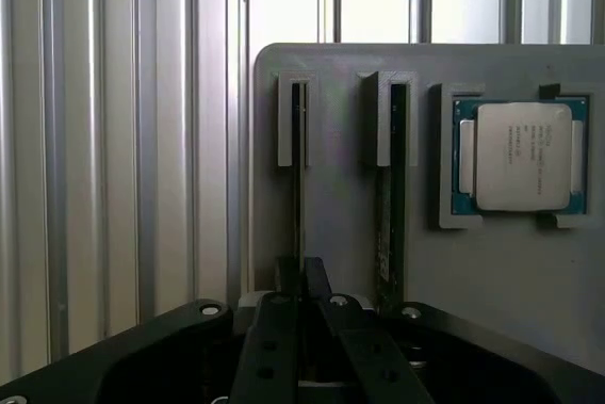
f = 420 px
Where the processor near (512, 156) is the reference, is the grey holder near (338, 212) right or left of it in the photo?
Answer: left
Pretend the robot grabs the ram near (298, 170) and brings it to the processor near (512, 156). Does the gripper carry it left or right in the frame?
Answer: right
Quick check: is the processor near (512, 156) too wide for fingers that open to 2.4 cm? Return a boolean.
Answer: true
